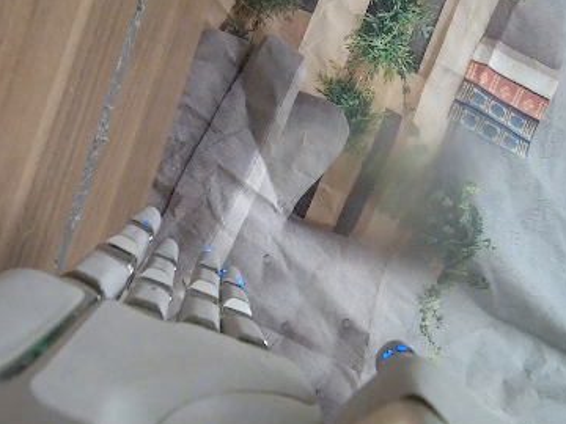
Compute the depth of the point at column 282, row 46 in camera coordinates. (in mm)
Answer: 542
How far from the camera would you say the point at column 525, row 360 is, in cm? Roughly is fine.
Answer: 62
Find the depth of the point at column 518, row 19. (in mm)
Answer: 622
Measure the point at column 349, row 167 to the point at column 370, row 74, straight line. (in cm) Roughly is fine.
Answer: 13
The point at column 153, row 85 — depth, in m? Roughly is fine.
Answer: 0.36
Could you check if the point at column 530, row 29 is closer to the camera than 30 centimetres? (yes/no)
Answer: no
